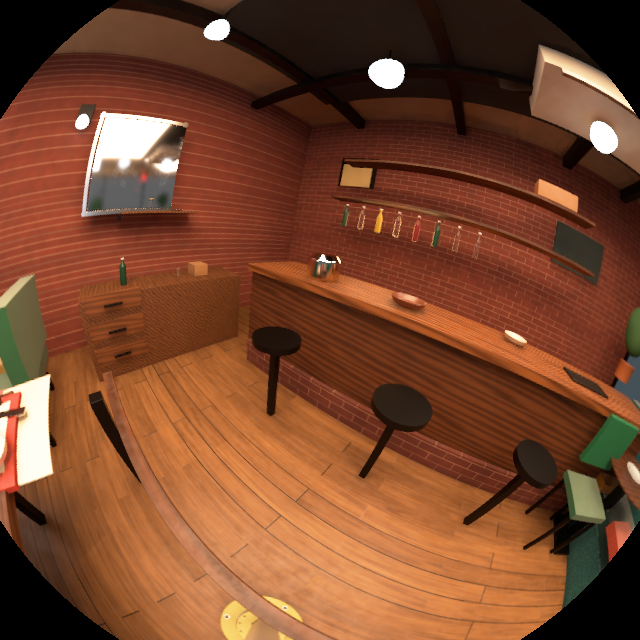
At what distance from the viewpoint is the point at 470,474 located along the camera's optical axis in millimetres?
1130

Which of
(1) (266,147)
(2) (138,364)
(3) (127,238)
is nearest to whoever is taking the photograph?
(2) (138,364)

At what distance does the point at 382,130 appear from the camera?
8.391 feet

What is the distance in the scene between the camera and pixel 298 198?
3.732 metres

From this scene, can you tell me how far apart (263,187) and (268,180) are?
156mm

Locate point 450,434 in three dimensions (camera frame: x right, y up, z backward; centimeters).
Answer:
(88.7, -77.8, -123.4)

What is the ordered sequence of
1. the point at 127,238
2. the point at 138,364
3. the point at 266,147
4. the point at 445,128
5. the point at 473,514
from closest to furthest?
the point at 473,514 < the point at 138,364 < the point at 127,238 < the point at 445,128 < the point at 266,147

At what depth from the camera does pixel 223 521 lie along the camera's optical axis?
2.627 ft

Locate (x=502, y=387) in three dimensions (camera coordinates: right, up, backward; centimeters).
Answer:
(107.4, -39.7, -99.6)

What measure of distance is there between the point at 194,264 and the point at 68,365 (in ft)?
6.194

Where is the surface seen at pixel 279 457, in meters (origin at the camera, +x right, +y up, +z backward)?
(-0.271, -0.919, -1.314)

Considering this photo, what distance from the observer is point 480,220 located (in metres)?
2.209

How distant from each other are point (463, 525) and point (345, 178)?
4.240 m

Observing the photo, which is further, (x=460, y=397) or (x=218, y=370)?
(x=218, y=370)

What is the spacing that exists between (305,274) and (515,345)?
1.723 m

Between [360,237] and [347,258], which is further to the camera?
[347,258]

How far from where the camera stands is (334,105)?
212.8cm

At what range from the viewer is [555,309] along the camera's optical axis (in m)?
1.800

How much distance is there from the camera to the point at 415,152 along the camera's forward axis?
7.932 ft

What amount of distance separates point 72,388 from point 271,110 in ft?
14.366

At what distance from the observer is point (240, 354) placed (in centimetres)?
237.2

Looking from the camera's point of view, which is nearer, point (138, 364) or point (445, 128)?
point (138, 364)

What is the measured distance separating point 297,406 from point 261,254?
105.31 inches
